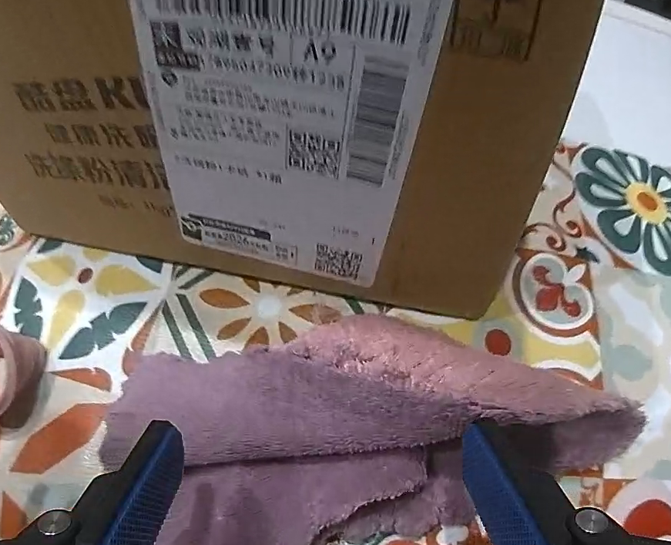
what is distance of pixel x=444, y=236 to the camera 13.9cm
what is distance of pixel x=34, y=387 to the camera 16.3cm
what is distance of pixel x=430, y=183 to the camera 12.3cm
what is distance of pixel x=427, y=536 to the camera 13.3cm
